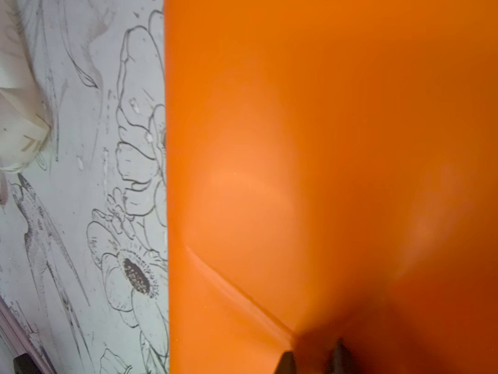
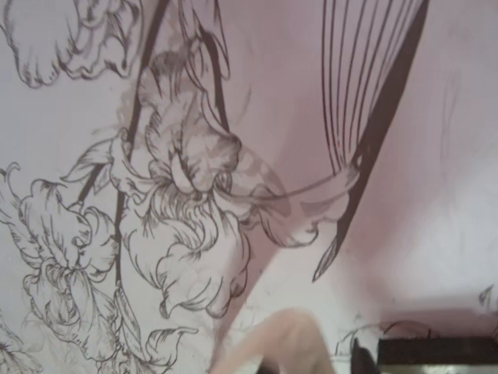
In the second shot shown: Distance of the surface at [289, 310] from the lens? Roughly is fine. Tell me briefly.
Approximately 130 millimetres.
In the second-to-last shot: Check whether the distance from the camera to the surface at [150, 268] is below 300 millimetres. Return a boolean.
true
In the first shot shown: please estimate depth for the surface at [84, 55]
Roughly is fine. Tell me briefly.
The camera is 164 millimetres from the surface at [84, 55].
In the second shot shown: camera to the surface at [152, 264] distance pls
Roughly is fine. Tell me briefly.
It's about 157 millimetres away.
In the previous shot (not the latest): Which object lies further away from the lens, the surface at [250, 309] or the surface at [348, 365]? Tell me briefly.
Looks like the surface at [250, 309].
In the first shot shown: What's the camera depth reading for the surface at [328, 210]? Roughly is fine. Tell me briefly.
Its depth is about 79 millimetres.
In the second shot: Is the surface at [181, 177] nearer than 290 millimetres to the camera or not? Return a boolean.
true
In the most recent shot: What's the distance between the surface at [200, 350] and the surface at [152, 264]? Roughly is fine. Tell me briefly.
It comes to 45 millimetres.
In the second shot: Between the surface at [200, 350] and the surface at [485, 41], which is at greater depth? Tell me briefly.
The farther one is the surface at [200, 350].
